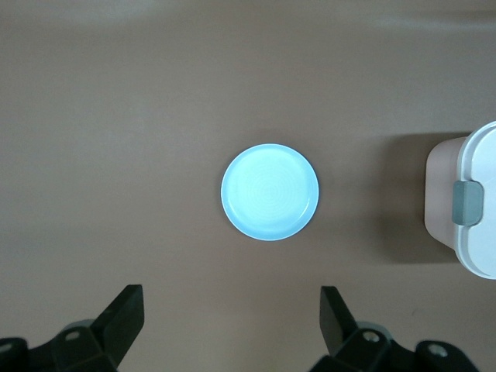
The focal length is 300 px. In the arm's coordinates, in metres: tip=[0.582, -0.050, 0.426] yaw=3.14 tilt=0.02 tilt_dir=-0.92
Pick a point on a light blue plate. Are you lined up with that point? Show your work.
Light blue plate: pixel (269, 190)
Going straight down, the gripper lands at: (248, 205)
Error right in the image ≈ 0.041 m
Error up in the image ≈ 0.029 m
Image right, in the arm's axes = (cos(yaw), sin(yaw)) = (cos(3.14), sin(3.14)) = (-1.000, 0.002)
Image up, in the arm's axes = (-sin(yaw), cos(yaw)) = (-0.002, -1.000)
Move = error right · image right + error up · image up = 0.041 · (-1.000, 0.002) + 0.029 · (-0.002, -1.000) = (-0.041, -0.029) m
Goal = tip + move = (0.582, -0.050) + (-0.041, -0.029) = (0.541, -0.079) m
Distance to move = √((-0.041)² + (-0.029)²) = 0.050 m
Lined up (within 0.02 m)? 0.050 ≥ 0.02, so no
